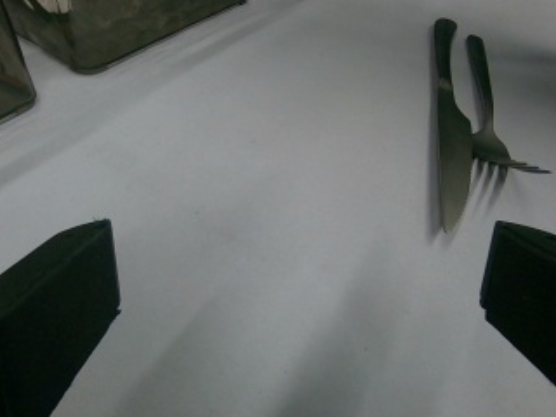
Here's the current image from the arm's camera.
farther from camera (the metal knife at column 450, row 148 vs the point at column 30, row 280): The metal knife at column 450, row 148.
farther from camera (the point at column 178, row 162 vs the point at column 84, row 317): The point at column 178, row 162.
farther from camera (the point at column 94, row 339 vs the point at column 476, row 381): The point at column 476, row 381.
